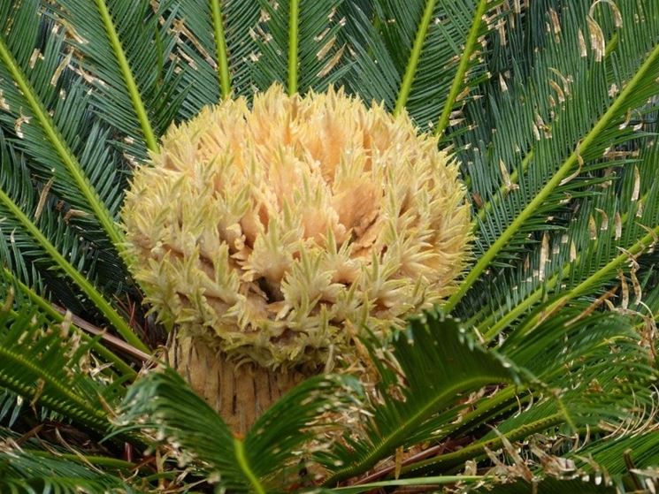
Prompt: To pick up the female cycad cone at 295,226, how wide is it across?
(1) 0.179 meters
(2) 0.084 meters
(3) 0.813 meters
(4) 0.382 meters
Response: (4) 0.382 meters

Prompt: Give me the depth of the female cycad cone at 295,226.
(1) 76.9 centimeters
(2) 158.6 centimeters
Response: (2) 158.6 centimeters

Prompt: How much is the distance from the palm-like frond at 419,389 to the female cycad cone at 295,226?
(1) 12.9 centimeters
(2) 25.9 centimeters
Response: (2) 25.9 centimeters

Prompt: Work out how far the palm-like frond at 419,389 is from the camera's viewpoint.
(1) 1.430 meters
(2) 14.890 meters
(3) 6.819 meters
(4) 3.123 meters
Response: (1) 1.430 meters

